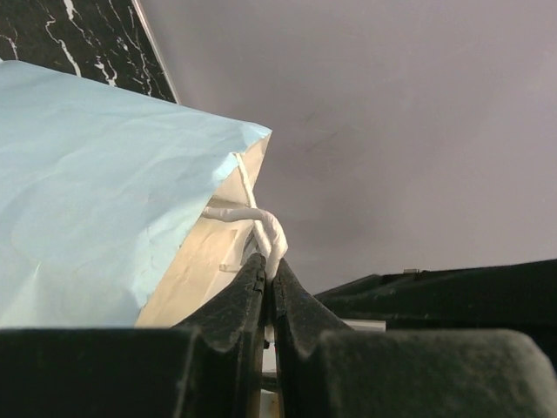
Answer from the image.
* **farther from viewpoint point (452, 239) vs point (513, 299):** Point (452, 239)
* **foreground pick, point (328, 159) vs point (437, 34):** Point (437, 34)
* **measured depth of point (487, 132):** 0.514 m
